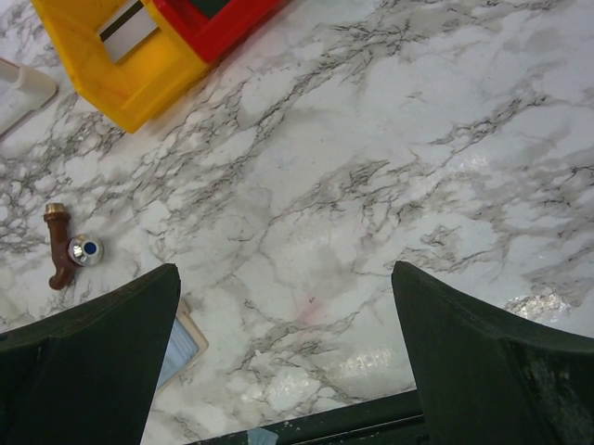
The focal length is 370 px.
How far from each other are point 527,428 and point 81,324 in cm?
9.6

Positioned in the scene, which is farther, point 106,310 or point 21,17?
point 21,17

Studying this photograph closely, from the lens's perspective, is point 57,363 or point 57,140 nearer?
point 57,363

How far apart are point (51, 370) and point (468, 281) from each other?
1.056ft

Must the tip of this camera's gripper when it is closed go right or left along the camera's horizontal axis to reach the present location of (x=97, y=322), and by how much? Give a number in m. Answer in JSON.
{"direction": "left", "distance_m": 0.043}

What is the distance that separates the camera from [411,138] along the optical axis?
0.344 meters

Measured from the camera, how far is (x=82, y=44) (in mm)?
417

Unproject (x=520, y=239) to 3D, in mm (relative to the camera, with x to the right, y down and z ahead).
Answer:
(190, 13, 312)

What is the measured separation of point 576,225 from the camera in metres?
0.299

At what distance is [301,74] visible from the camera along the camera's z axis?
382 millimetres

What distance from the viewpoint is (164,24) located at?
14.05 inches

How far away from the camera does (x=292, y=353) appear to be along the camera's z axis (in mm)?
371

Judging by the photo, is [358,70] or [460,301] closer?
[460,301]

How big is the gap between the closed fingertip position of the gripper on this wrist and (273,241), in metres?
0.235

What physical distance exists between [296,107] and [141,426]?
13.03 inches

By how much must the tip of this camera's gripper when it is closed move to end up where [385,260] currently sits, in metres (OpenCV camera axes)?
(0.088, 0.015, 0.197)

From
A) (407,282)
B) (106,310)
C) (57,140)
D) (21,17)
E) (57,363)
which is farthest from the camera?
(21,17)

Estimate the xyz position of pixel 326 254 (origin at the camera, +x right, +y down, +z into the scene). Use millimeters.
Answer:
(27, 30, 365)

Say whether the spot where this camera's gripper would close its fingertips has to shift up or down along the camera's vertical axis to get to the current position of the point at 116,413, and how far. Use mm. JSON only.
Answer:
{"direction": "down", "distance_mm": 31}

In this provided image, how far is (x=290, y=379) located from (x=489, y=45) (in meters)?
0.371

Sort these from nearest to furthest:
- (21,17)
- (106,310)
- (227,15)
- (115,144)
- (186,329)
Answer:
1. (106,310)
2. (227,15)
3. (186,329)
4. (115,144)
5. (21,17)

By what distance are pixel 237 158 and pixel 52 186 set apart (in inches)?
11.00

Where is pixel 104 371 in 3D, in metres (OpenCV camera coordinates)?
(-0.049, 0.037, 0.091)

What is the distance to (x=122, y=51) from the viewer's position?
0.444 metres

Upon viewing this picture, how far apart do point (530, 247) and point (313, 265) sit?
19.4cm

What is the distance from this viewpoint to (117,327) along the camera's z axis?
97 millimetres

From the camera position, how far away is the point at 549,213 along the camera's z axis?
30.5 cm
